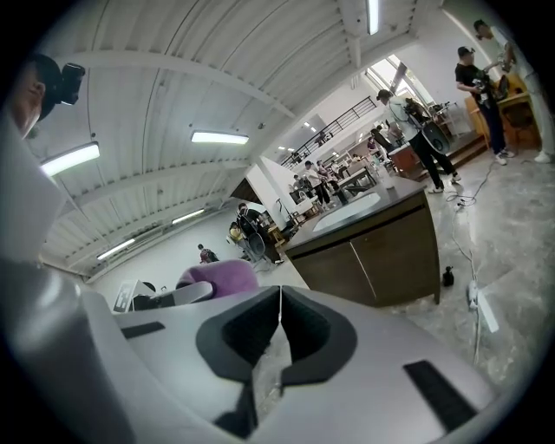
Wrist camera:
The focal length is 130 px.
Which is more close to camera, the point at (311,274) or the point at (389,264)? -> point at (389,264)
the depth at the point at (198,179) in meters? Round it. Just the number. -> 3.1
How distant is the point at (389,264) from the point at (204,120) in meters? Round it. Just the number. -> 2.8
